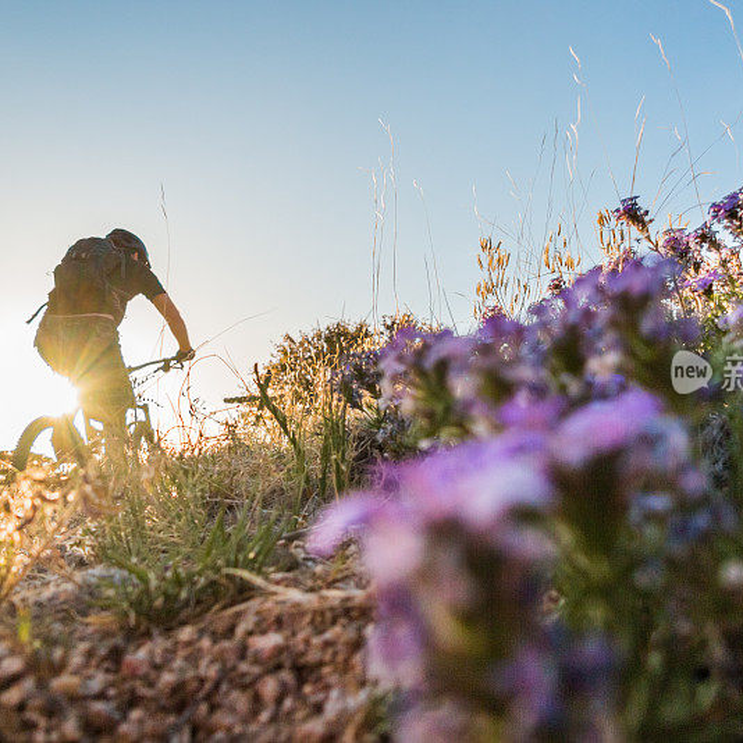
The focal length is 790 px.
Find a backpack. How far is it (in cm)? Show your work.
Location: (88, 280)
Edge pixels: (68, 313), (109, 241)
Apparent size = √((109 - 68)² + (313 - 241)²) = 83 px
True size ≈ 48.2 cm
Distance = focal length · true size / apparent size = 790 · 48.2 / 83 = 458.8 cm
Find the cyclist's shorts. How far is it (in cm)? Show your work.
Location: (88, 361)
Edge pixels: (50, 315), (125, 408)
Apparent size = √((125 - 50)² + (408 - 315)²) = 119 px
True size ≈ 70.1 cm
Distance = focal length · true size / apparent size = 790 · 70.1 / 119 = 465.4 cm
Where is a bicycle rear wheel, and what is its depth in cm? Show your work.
Location: (59, 440)
Edge pixels: (14, 447), (81, 436)
Apparent size = √((81 - 14)² + (447 - 436)²) = 68 px
True size ≈ 40.4 cm
Distance = focal length · true size / apparent size = 790 · 40.4 / 68 = 469.4 cm
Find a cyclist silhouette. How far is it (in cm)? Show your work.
Location: (100, 320)
Edge pixels: (92, 418), (112, 231)
Apparent size = √((112 - 92)² + (418 - 231)²) = 188 px
True size ≈ 109.8 cm
Distance = focal length · true size / apparent size = 790 · 109.8 / 188 = 461.4 cm
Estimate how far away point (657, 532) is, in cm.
149.6
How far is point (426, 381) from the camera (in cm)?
175.0
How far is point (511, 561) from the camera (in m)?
1.25
